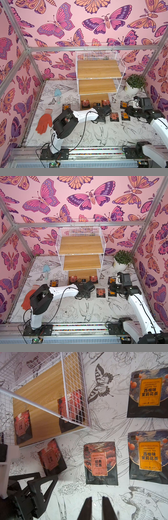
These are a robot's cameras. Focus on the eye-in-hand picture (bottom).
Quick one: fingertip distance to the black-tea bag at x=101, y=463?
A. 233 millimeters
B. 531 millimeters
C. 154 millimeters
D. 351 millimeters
C. 154 millimeters
